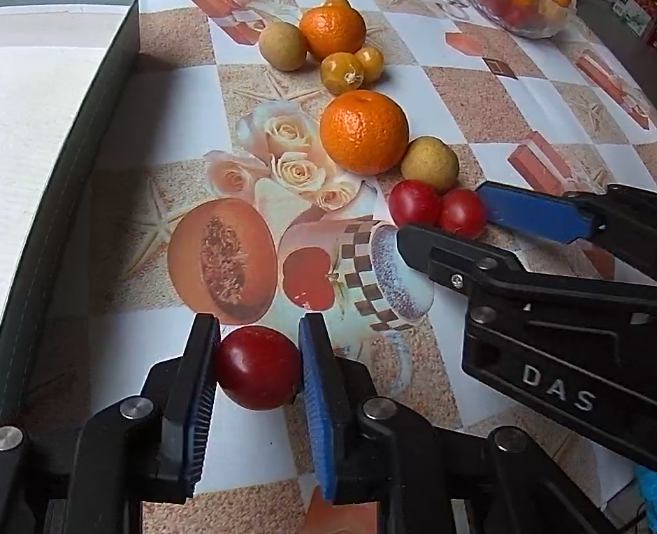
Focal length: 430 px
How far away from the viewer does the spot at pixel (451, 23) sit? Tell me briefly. The camera is 29.2 centimetres from the spot at pixel (451, 23).
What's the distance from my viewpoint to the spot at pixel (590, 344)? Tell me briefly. About 9.9 centimetres from the camera.
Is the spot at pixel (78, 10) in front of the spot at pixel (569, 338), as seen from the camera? no
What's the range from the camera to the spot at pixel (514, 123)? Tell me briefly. Close to 24.5 centimetres.
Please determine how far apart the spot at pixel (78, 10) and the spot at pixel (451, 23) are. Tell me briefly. I get 26.9 centimetres.
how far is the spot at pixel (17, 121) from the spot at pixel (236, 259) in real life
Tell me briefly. ~13.0 centimetres
